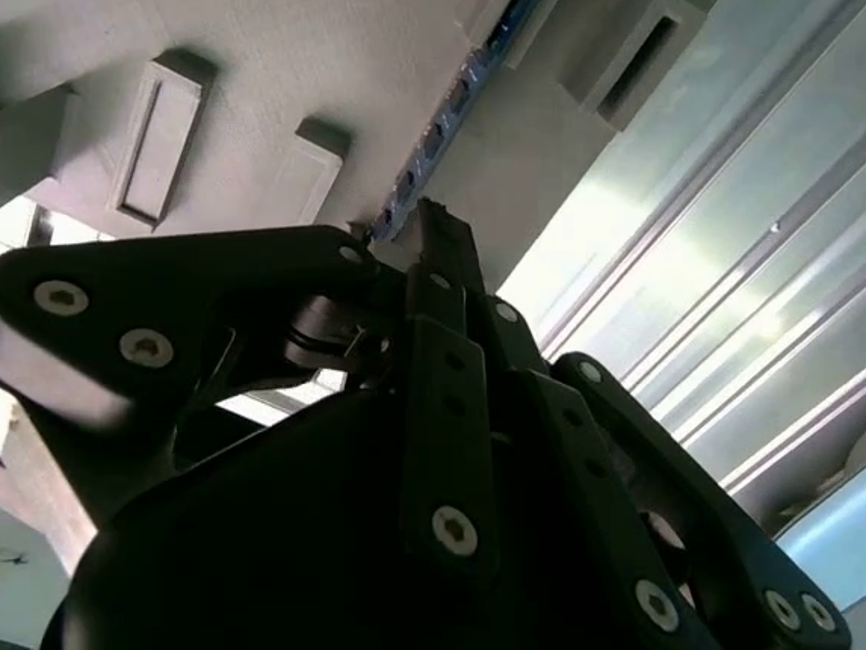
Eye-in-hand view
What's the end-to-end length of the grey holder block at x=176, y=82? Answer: approximately 0.058 m
